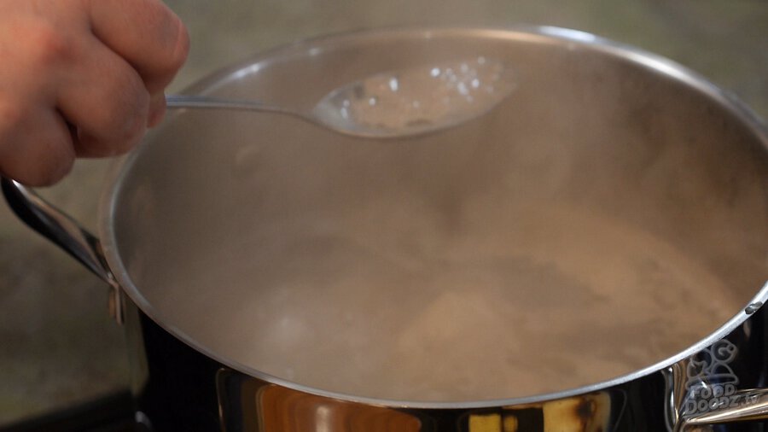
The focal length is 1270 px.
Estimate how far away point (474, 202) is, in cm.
48.8
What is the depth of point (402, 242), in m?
0.483
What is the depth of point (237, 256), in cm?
46.2
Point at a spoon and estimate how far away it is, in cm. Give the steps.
Position in the image: (391, 100)
Edge pixels: (171, 108), (514, 87)
Size in the image = sqrt((514 - 171)^2 + (108 - 87)^2) = 344 px
True size: about 12.5 cm
Depth = focal length * true size / size in the image = 1270 * 12.5 / 344 = 46.1 cm
